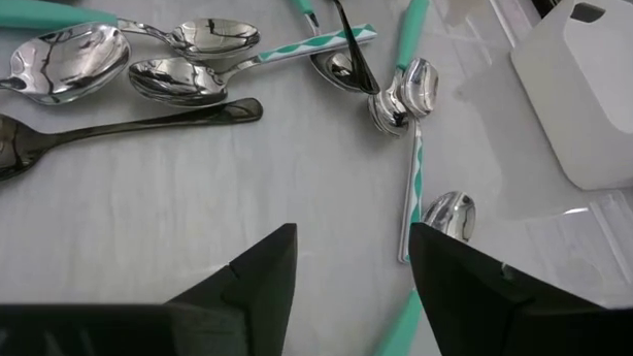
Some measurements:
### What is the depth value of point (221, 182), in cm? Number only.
18.8

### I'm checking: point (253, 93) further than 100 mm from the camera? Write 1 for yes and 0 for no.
1

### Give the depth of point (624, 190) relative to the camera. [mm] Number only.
361

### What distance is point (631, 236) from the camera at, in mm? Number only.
330

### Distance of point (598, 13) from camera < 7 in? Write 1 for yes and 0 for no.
0

